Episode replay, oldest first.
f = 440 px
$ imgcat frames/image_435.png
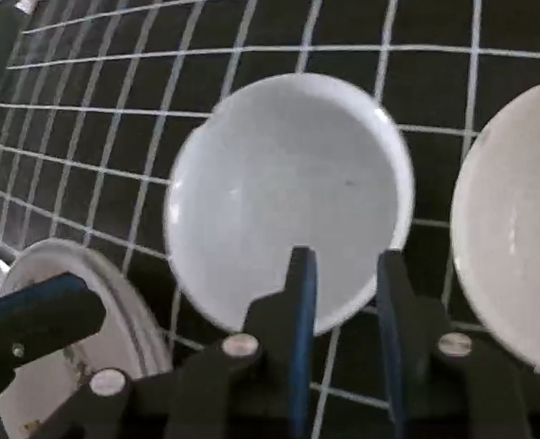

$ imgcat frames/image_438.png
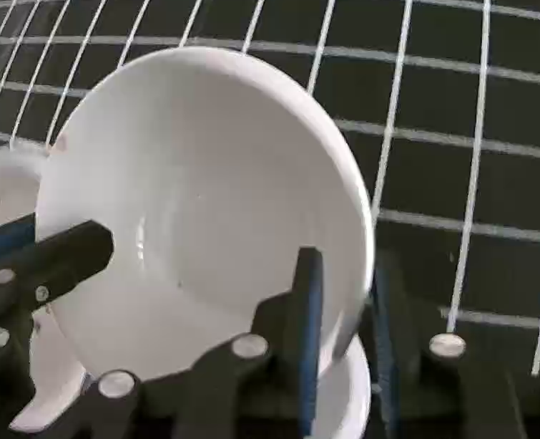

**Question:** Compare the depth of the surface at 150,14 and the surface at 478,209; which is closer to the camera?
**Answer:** the surface at 478,209

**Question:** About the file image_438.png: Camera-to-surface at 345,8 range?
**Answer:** approximately 10.2 in

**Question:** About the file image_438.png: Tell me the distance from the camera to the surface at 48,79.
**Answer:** approximately 13.1 in

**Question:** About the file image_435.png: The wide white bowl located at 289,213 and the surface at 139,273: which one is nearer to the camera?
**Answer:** the wide white bowl located at 289,213

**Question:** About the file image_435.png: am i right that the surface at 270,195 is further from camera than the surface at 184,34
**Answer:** no

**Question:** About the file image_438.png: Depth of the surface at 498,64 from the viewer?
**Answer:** approximately 8.8 in

